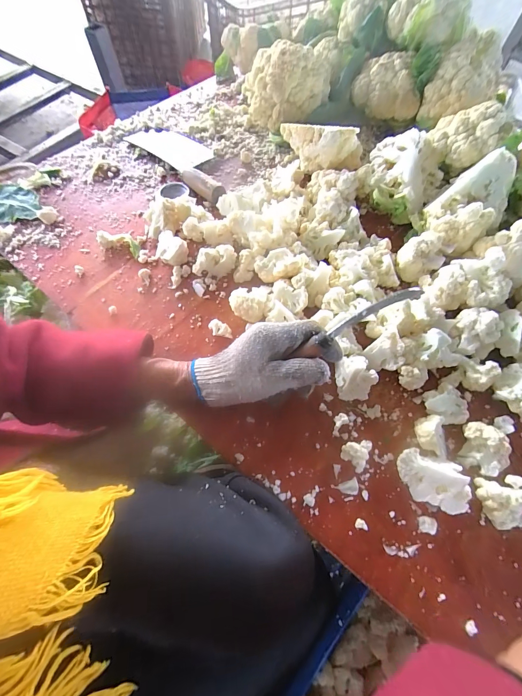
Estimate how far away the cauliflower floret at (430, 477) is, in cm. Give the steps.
Edges: (396, 466), (472, 496)
True size ≈ 7.9 cm
Apparent size = sqrt((472 - 396)^2 + (496 - 466)^2) = 82 px
Focal length ≈ 320 px
Depth = focal length * true size / apparent size = 320 * 7.9 / 82 = 30.8 cm
